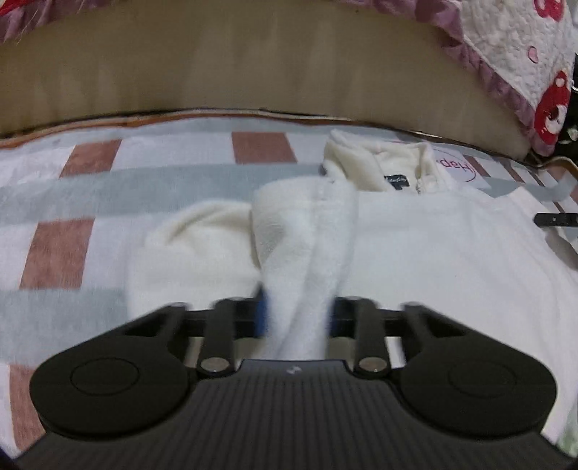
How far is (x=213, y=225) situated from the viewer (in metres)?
0.20

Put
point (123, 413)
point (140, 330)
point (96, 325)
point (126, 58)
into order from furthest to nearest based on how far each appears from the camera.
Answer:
point (126, 58) > point (96, 325) > point (140, 330) > point (123, 413)

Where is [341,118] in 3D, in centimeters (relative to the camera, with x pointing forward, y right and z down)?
(38.8, 7.3, -16.9)

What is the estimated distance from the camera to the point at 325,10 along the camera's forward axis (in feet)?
0.82

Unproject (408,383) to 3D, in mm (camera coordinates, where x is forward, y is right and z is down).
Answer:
(52, 27, 37)

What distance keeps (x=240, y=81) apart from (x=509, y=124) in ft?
2.00

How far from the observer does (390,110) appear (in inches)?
15.48

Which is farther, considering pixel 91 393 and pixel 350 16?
pixel 350 16

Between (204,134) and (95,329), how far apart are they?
285 mm

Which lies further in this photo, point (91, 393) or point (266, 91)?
point (266, 91)

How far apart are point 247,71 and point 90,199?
246mm

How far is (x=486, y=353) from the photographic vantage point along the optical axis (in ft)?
0.18

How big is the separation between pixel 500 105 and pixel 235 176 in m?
0.56

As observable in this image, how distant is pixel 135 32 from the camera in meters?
0.21

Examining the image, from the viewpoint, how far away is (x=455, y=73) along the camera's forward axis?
0.35 metres

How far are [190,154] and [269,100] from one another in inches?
5.08

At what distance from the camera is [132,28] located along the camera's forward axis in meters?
0.20

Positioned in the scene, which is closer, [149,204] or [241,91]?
[149,204]

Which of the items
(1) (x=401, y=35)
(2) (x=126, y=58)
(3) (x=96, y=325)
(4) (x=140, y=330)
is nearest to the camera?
(4) (x=140, y=330)

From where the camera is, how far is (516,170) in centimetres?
54.4

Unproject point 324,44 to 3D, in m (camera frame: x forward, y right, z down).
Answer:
(0.292, 0.040, -0.240)

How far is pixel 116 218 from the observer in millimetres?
232

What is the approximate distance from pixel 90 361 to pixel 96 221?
232 mm
